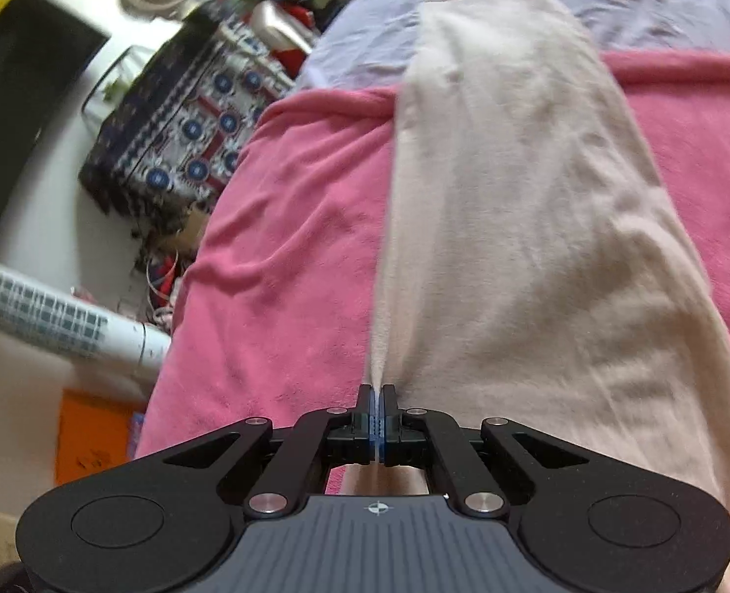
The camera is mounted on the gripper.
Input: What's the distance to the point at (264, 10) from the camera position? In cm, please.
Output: 105.2 centimeters
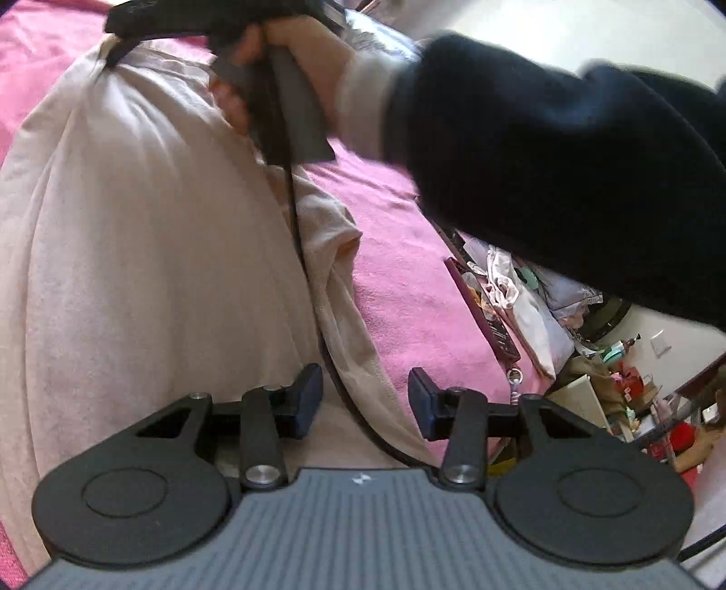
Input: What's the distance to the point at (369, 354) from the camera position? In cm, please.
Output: 18.7 centimeters
